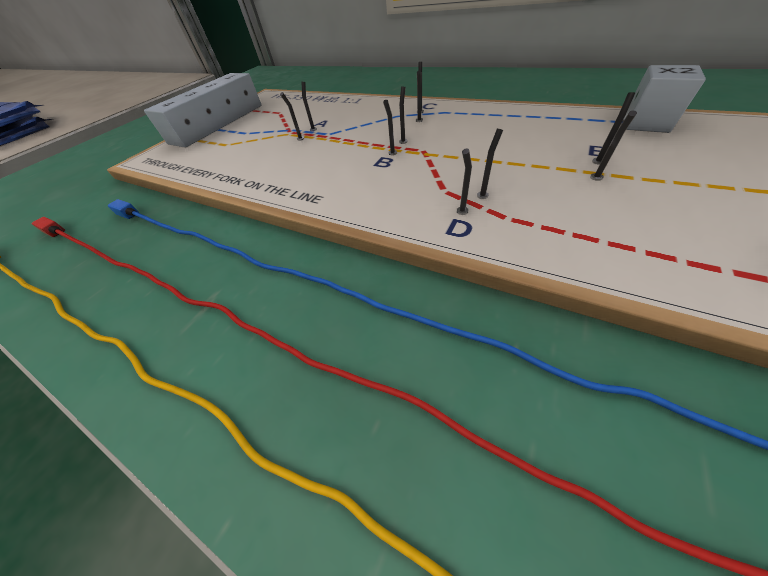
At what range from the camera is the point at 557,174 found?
25.2 cm

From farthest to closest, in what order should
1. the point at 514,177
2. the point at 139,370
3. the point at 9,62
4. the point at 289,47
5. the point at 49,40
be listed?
the point at 9,62 → the point at 49,40 → the point at 289,47 → the point at 514,177 → the point at 139,370

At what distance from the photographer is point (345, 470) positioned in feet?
0.454

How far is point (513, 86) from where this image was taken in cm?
44.3

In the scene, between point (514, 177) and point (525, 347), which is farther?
point (514, 177)

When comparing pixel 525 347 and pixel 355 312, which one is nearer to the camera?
pixel 525 347

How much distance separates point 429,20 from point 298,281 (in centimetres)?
60.5

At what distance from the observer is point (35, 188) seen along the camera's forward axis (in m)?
0.394

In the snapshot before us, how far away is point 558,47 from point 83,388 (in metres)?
0.751

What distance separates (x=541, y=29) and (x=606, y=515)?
0.659 m

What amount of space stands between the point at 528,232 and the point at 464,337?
0.100m

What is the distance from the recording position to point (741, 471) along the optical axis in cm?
12.2

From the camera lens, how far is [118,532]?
799 mm

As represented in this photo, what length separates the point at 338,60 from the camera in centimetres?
64.6

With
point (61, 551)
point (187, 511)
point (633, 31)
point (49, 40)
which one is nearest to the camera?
point (187, 511)

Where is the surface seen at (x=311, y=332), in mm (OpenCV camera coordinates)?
(-51, 31, 192)

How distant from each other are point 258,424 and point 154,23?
1.239 m

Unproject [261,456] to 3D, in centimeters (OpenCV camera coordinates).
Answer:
(-6.5, 8.9, 14.3)

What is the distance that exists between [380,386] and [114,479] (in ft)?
4.176

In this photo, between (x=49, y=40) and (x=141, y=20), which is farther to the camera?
(x=49, y=40)

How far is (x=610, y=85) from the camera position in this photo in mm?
404

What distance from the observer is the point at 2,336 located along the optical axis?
0.725 ft

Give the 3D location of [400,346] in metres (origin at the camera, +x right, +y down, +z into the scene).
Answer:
(0.011, 0.038, 0.178)
